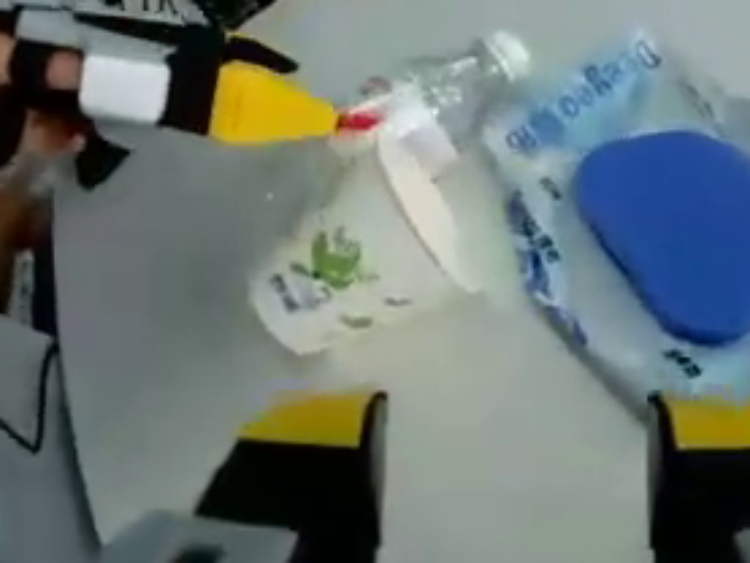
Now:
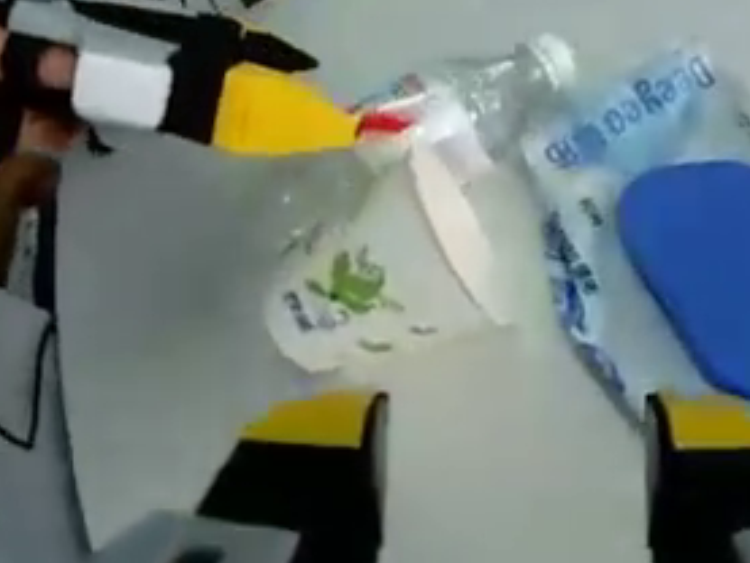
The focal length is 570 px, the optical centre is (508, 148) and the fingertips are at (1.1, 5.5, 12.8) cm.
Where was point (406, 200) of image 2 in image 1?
[378, 186]
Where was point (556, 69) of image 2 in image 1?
[511, 63]
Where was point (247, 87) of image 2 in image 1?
[239, 81]
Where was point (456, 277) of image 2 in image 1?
[427, 250]
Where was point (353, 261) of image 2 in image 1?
[330, 240]
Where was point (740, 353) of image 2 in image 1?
[695, 300]
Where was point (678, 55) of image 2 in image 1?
[624, 40]
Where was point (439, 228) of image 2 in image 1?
[409, 208]
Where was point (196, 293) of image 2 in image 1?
[190, 285]
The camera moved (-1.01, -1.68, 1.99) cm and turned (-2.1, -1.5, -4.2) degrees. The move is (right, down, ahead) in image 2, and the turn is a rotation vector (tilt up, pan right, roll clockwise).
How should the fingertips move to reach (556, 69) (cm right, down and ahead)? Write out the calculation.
Same point in image 1: (511, 63)
Lens distortion: small
Without the rotation = (511, 63) rotated by (2.1, 1.5, 4.2) degrees = (533, 42)
Parallax in y = 42 - 69 = -27 px
Pixels from centre = 42 - 148 = -106 px
Depth = (focal length * move down - pixels from centre * move ahead) / parallax = (570 * (-1.68) - (-106) * 1.99) / (-27) = (-957.6 - (-210.94)) / (-27) = -746.66 / (-27) = 27.7 cm
Right of the camera = (x - centre x) * depth / focal length = (556 - 508) * 27.7 / 570 = 2.3 cm
Down from the camera = (y - centre y) * depth / focal length = (69 - 148) * 27.7 / 570 = -3.8 cm
From the fingertips = (right, down, depth) - fingertips = (2.3, -3.8, 27.7) - (1.1, 5.5, 12.8) = (1.2, -9.3, 14.9) cm
Would the fingertips close on that exact spot? no
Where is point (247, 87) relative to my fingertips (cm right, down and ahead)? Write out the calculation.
Same point in image 1: (239, 81)
Lens distortion: too large to triangulate
Depth: about 16.8 cm
Right of the camera: about -8.3 cm
Down from the camera: about -1.9 cm
From the fingertips = (right, down, depth) - fingertips = (-8.3, -1.9, 16.8) - (1.1, 5.5, 12.8) = (-9.4, -7.4, 4.0) cm
Would the fingertips close on that exact spot? no
